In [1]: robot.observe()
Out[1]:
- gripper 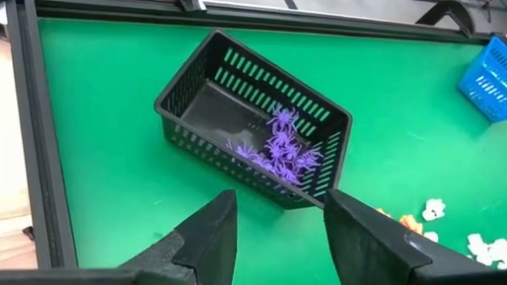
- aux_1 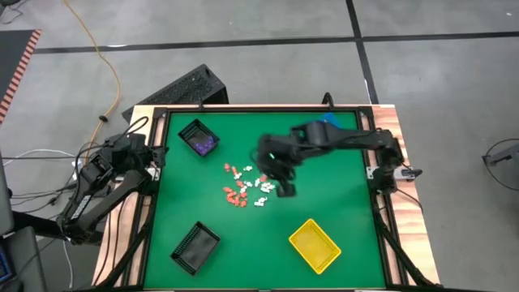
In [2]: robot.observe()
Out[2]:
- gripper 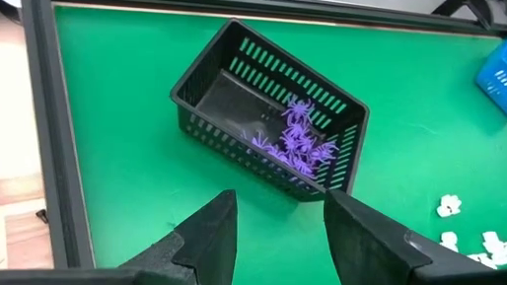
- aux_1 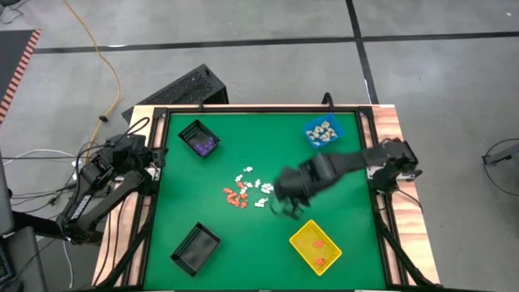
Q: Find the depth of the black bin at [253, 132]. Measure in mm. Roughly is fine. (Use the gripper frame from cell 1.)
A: 313 mm
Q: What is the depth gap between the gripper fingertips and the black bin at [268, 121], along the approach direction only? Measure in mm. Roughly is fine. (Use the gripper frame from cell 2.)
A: 202 mm
